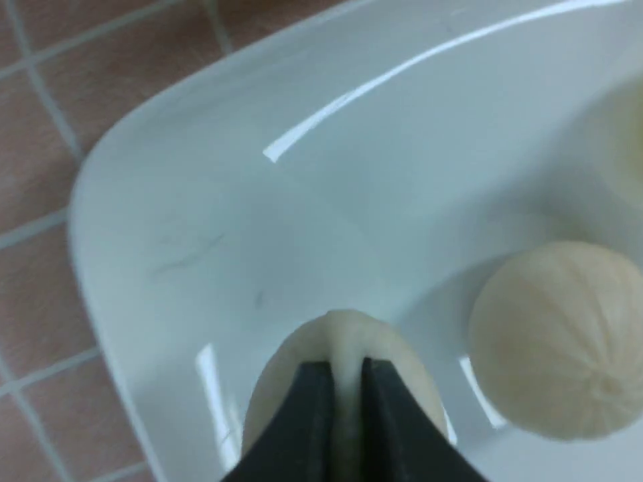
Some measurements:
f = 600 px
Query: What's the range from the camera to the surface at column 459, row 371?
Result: I'd say 18.1 centimeters.
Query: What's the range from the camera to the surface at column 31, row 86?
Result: I'd say 16.3 centimeters.
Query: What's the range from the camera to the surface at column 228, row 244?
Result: I'd say 16.9 centimeters.
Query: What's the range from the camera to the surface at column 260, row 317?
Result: I'd say 17.5 centimeters.
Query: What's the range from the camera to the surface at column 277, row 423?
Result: I'd say 9.0 centimeters.
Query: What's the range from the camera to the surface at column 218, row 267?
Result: I'd say 17.0 centimeters.
